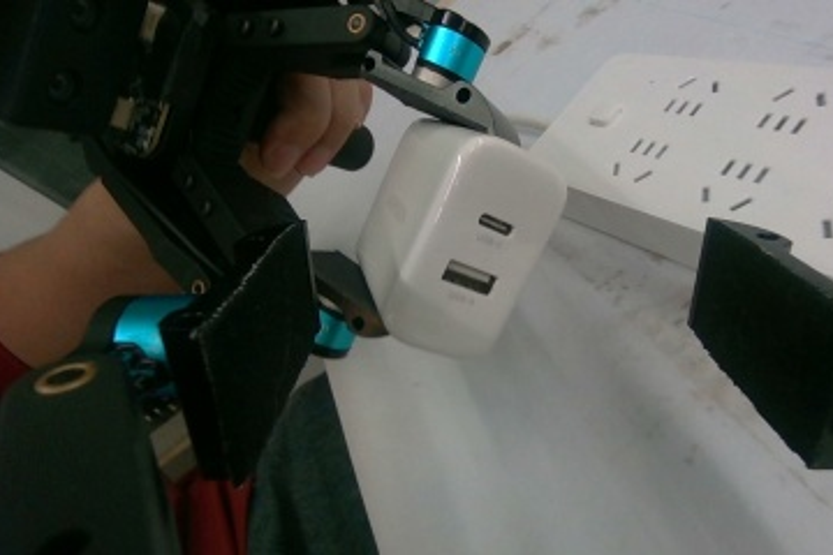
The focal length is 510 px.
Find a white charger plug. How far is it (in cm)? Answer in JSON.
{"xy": [463, 218], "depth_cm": 10.4}
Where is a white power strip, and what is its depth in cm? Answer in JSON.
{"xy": [801, 151], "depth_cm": 17.8}
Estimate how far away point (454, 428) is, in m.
0.221
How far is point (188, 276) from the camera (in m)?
0.148
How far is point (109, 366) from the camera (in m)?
0.068
